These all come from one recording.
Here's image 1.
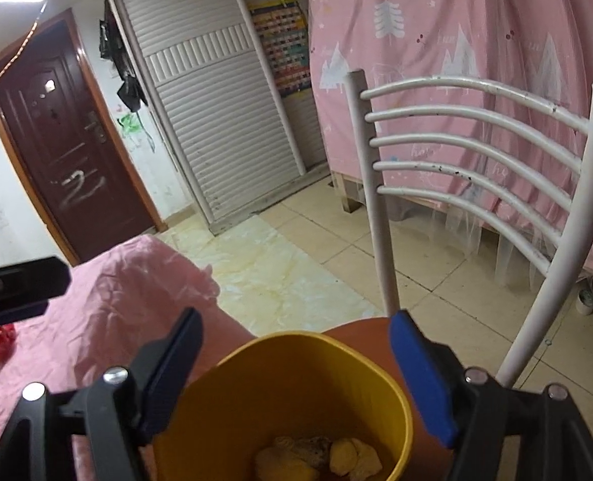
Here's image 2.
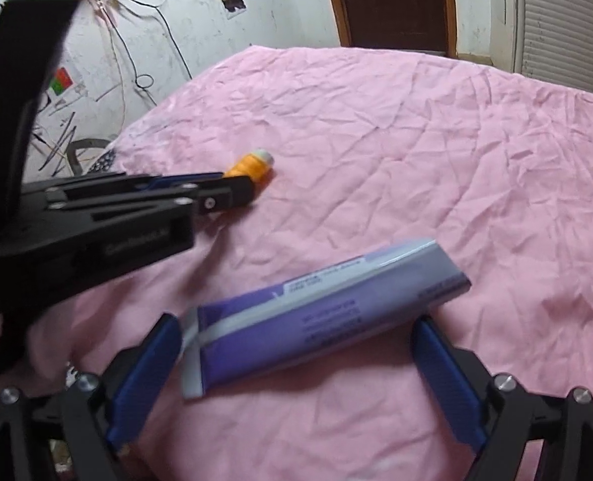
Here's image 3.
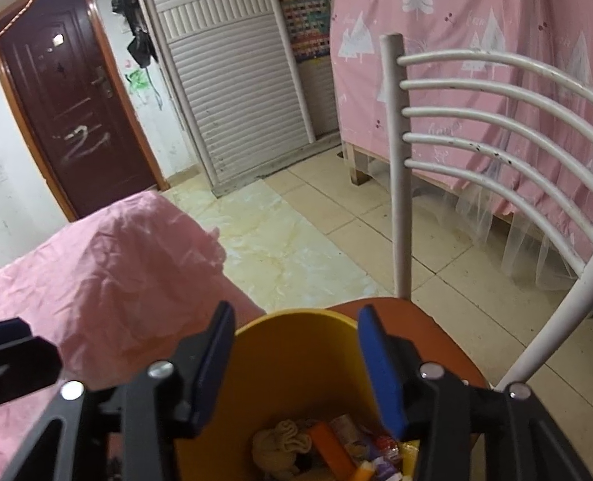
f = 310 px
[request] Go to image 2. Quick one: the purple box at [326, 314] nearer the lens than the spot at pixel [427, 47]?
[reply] Yes
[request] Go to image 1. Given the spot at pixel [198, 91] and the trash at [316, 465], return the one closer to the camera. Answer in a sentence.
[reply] The trash at [316, 465] is closest.
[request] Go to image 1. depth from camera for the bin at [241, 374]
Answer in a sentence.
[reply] Its depth is about 12.4 inches.
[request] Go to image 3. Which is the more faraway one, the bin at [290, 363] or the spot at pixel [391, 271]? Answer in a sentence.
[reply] I'd go with the spot at pixel [391, 271].
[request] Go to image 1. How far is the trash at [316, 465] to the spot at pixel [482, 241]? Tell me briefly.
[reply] About 46.7 inches, straight-line.
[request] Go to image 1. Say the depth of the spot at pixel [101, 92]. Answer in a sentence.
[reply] It's roughly 69.7 inches from the lens.
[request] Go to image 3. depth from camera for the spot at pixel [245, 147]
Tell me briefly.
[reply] Looks like 73.7 inches.
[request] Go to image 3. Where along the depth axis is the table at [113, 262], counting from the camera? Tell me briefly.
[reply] 9.0 inches, roughly.
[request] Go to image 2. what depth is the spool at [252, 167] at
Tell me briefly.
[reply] Roughly 7.2 inches.
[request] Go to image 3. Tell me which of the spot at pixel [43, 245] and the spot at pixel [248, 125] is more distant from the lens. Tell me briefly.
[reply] Probably the spot at pixel [248, 125].
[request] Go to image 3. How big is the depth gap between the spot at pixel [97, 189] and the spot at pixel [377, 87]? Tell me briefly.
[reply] Estimated 37.0 inches.
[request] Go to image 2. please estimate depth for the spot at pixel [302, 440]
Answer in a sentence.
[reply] It's roughly 3.7 inches from the lens.
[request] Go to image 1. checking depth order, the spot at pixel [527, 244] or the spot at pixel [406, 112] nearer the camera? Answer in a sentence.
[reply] I'd say the spot at pixel [527, 244].
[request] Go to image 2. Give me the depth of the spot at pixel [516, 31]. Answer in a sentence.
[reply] It's about 40.4 inches away.
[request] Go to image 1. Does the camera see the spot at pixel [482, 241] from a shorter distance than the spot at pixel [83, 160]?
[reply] Yes
